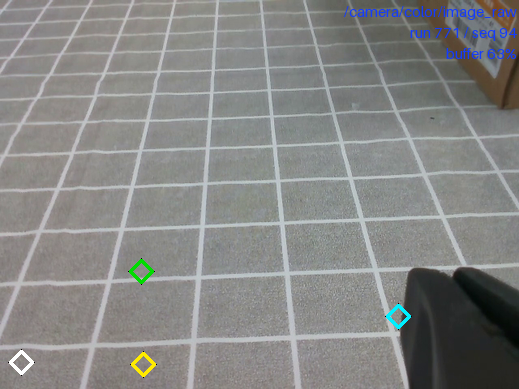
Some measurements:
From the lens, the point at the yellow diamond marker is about 231mm away.
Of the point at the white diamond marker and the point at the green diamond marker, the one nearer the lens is the point at the white diamond marker.
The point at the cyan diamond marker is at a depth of 246mm.
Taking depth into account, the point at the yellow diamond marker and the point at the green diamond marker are 56mm apart.
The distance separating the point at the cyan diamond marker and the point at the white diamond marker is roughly 182mm.
